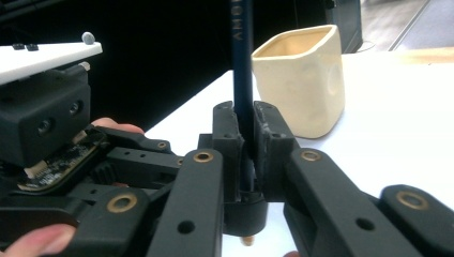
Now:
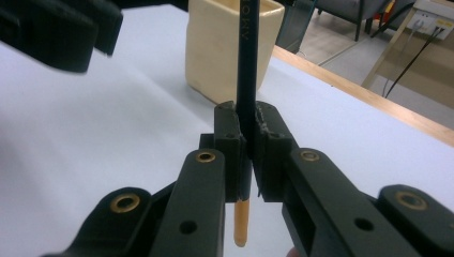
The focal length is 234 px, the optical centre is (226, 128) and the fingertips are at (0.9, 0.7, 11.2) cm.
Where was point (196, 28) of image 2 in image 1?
[265, 83]
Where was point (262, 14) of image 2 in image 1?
[318, 44]
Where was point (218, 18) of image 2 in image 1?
[281, 68]
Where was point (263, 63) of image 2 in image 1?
[340, 83]
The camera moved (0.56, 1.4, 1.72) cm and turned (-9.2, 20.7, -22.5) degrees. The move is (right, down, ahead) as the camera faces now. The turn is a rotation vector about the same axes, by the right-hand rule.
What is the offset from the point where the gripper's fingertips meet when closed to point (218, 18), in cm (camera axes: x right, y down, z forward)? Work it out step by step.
Same point in image 1: (281, 68)
Lens distortion: small
Corrected for the turn = (281, 68) rotated by (9.2, -20.7, 22.5) degrees = (224, 40)
Disparity in y = 40 − 18 = 22 px
Pixels from centre = 40 − 128 = -88 px
Depth = (focal length × move down − pixels from centre × move ahead) ÷ disparity = (234 × 1.4 − (-88) × 1.72) ÷ 22 = (327.6 − (-151.36)) ÷ 22 = 478.96 ÷ 22 = 21.8 cm
Right of the camera = (x − centre x) × depth ÷ focal length = (218 − 226) × 21.8 ÷ 234 = -0.7 cm
Down from the camera = (y − centre y) × depth ÷ focal length = (18 − 128) × 21.8 ÷ 234 = -10.2 cm
From the fingertips = (right, down, depth) − fingertips = (-0.7, -10.2, 21.8) − (0.9, 0.7, 11.2) = (-1.6, -10.9, 10.6) cm
Would the fingertips close on that exact spot? no
